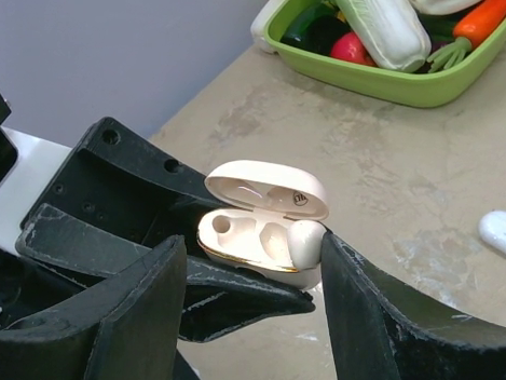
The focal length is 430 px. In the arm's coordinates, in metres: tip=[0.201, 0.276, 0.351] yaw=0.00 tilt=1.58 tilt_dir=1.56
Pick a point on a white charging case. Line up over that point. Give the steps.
White charging case: pixel (272, 195)
Where the gripper would land: (269, 266)
Offset right in the picture ≈ 0.006 m
Offset up in the picture ≈ 0.026 m
Picture right, in the arm's axes = (cos(yaw), sin(yaw)) = (cos(0.00), sin(0.00)) = (1.000, 0.000)
Picture up, in the arm's axes = (-sin(yaw), cos(yaw)) = (0.000, 1.000)
Move = offset right · picture right + offset up · picture up = 0.006 · (1.000, 0.000) + 0.026 · (0.000, 1.000) = (0.006, 0.026) m
Target = tip + move = (0.201, 0.276) + (0.006, 0.026) = (0.207, 0.302) m
Distance to move = √(0.006² + 0.026²) = 0.027 m
Lined up to begin with (within 0.02 m)? 0.027 ≥ 0.02, so no
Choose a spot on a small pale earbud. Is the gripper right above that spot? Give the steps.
Small pale earbud: pixel (305, 233)
Where the gripper would land: (269, 266)
Offset right in the picture ≈ 0.018 m
Offset up in the picture ≈ 0.005 m
Picture right, in the arm's axes = (cos(yaw), sin(yaw)) = (cos(0.00), sin(0.00)) = (1.000, 0.000)
Picture up, in the arm's axes = (-sin(yaw), cos(yaw)) = (0.000, 1.000)
Move = offset right · picture right + offset up · picture up = 0.018 · (1.000, 0.000) + 0.005 · (0.000, 1.000) = (0.018, 0.005) m
Target = tip + move = (0.201, 0.276) + (0.018, 0.005) = (0.219, 0.281) m
Distance to move = √(0.018² + 0.005²) = 0.019 m
Lined up (within 0.02 m)? 0.019 < 0.02, so yes
